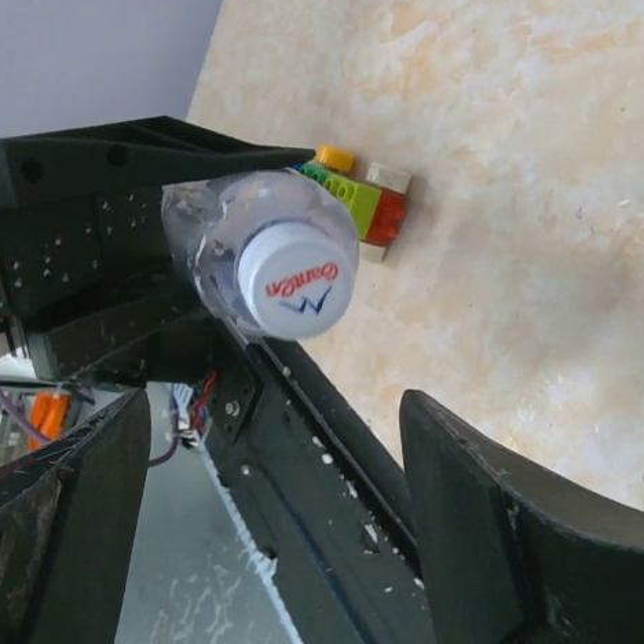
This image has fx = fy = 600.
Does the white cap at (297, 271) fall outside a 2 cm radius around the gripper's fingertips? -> Yes
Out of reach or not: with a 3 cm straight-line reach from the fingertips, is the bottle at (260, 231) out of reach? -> Yes
